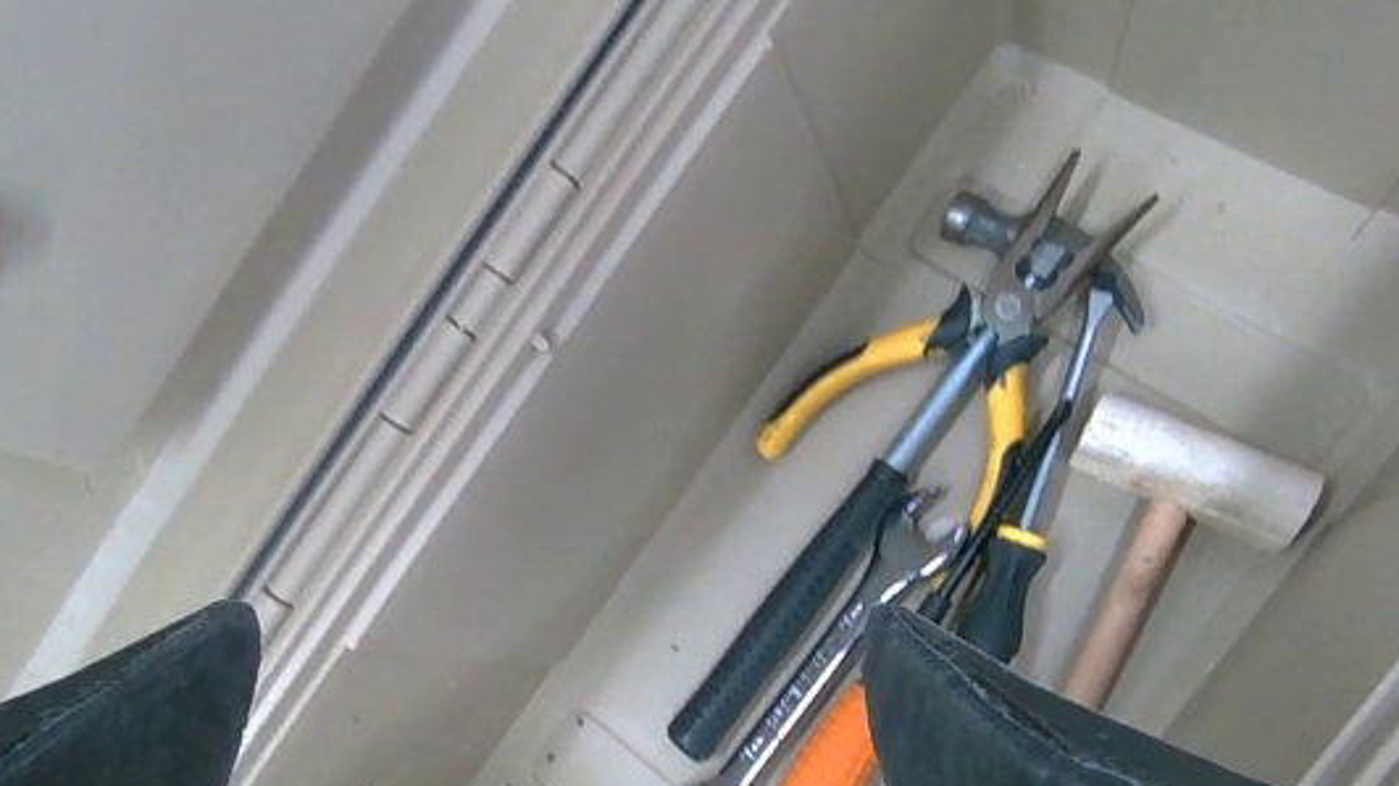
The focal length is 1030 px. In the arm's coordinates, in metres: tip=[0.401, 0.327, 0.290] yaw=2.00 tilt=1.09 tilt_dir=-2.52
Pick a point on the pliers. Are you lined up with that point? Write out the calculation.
Pliers: pixel (990, 335)
Going straight down, the gripper lands at: (813, 672)
Error right in the picture ≈ 0.071 m
Error up in the picture ≈ 0.121 m
Picture right, in the arm's axes = (cos(yaw), sin(yaw)) = (cos(2.00), sin(2.00)) = (-0.416, 0.909)
Picture up, in the arm's axes = (-sin(yaw), cos(yaw)) = (-0.909, -0.416)
Move = error right * picture right + error up * picture up = 0.071 * (-0.416, 0.909) + 0.121 * (-0.909, -0.416) = (-0.140, 0.014) m
Target = tip + move = (0.401, 0.327) + (-0.140, 0.014) = (0.261, 0.341) m
Distance to move = sqrt((-0.140)^2 + 0.014^2) = 0.141 m
Lined up (within 0.02 m)? 0.141 >= 0.02, so no
